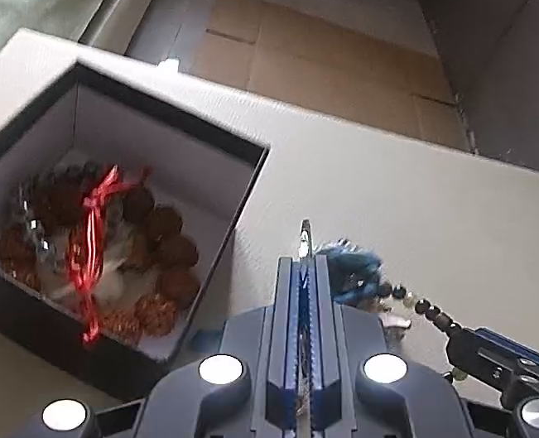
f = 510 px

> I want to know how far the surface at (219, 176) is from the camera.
Approx. 24.4 cm
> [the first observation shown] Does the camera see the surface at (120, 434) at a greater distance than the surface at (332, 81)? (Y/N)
N
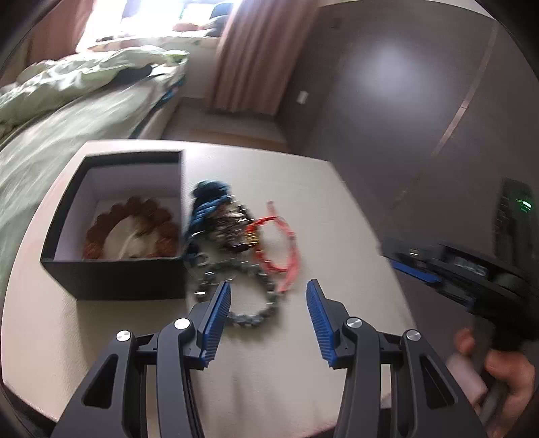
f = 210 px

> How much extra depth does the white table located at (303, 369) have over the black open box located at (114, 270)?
Approx. 3.7 cm
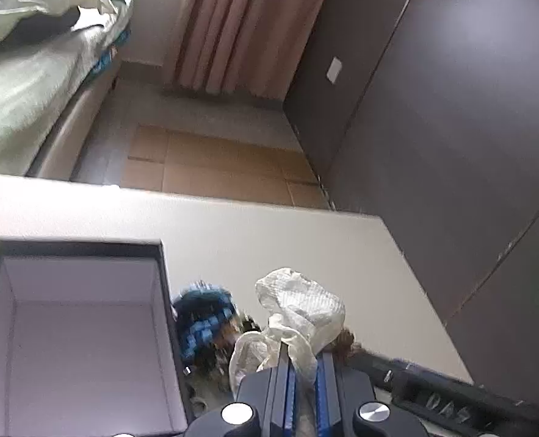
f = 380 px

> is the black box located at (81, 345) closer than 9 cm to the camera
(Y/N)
N
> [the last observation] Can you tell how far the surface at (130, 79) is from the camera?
Approx. 162.4 cm
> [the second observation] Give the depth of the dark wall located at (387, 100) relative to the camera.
Approx. 55.8 cm
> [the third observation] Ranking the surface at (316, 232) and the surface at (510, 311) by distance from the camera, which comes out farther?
The surface at (510, 311)
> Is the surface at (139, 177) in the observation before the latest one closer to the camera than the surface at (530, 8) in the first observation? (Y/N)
Y
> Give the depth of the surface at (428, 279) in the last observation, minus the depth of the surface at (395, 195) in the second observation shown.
20.9 cm
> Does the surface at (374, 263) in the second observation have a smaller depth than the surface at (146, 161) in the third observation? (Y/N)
Y
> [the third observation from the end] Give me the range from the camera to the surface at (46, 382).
Approx. 18.7 cm
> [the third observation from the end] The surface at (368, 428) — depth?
Approx. 7.4 cm
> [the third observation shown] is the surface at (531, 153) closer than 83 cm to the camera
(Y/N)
Y
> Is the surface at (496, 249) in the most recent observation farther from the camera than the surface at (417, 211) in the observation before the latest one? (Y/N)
Y
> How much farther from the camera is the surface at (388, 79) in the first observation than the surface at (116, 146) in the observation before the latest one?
103.7 cm
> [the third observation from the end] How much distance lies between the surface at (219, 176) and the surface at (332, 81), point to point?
Approx. 100.6 cm
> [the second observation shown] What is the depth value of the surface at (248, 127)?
Approx. 142.0 cm
